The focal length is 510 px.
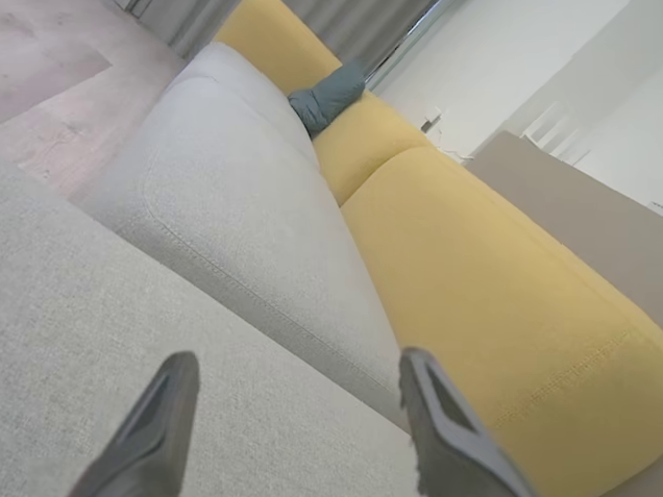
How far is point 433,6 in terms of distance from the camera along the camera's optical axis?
3.68 meters

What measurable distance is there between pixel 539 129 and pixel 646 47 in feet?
1.46

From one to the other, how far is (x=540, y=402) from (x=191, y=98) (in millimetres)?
951

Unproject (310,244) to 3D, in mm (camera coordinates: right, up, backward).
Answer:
(-37, 6, -866)

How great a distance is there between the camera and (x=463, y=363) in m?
0.86

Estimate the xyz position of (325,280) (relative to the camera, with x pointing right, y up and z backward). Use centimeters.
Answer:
(-0.9, -5.1, -79.9)

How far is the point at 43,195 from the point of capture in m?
0.40

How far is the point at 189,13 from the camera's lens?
11.315ft

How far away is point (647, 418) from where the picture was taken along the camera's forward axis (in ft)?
2.50

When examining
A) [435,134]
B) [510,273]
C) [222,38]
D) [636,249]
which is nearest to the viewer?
[510,273]

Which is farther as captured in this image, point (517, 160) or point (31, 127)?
point (517, 160)

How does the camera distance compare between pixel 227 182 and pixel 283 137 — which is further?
pixel 283 137

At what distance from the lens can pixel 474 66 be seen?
2.53 m

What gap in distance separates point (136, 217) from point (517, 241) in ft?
2.37

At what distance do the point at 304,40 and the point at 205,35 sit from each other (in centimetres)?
107.3

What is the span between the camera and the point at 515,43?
234.5 centimetres

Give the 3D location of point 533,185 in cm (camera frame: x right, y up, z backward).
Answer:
(60.4, 18.3, -161.3)

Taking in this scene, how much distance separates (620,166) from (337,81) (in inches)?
50.31

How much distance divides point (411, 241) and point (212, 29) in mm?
2828

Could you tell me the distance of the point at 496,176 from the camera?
179.1 centimetres

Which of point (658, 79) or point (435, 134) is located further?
point (435, 134)

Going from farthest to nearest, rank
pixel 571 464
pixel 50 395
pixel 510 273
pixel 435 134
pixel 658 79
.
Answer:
pixel 435 134 → pixel 658 79 → pixel 510 273 → pixel 571 464 → pixel 50 395

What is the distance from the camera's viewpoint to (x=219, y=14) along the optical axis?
348.5 centimetres
